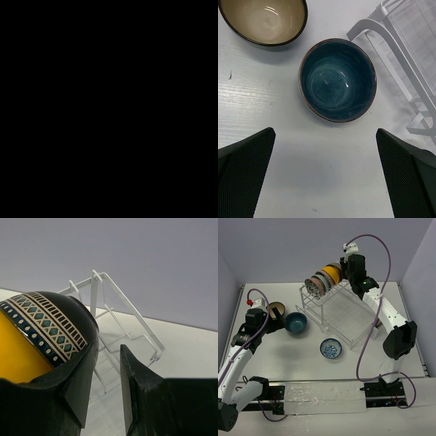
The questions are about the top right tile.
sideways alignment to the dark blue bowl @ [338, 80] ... right: 16 millimetres
